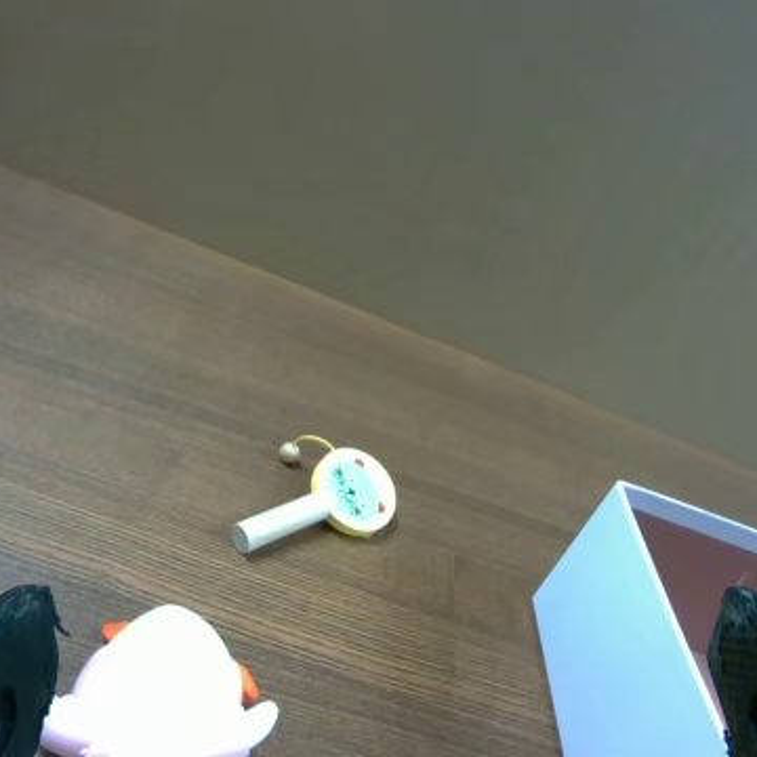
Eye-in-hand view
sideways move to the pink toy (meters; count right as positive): -0.07
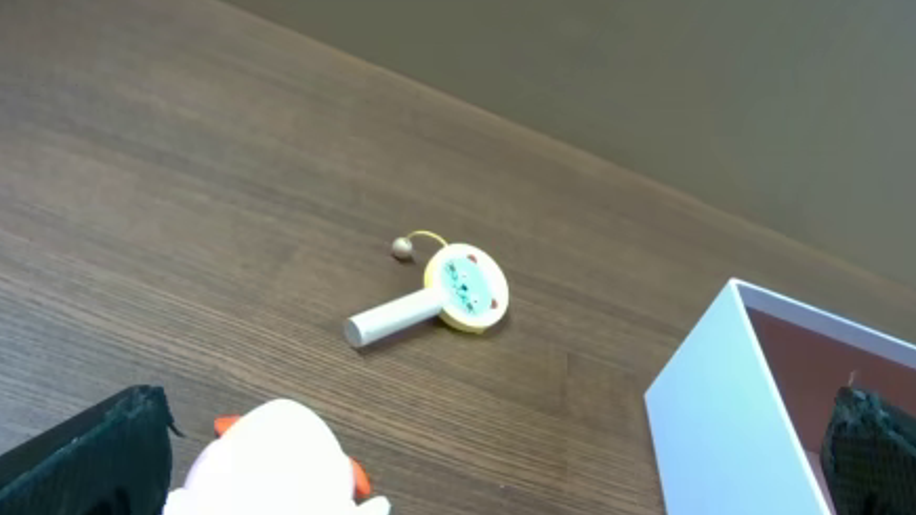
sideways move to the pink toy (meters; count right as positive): -0.07
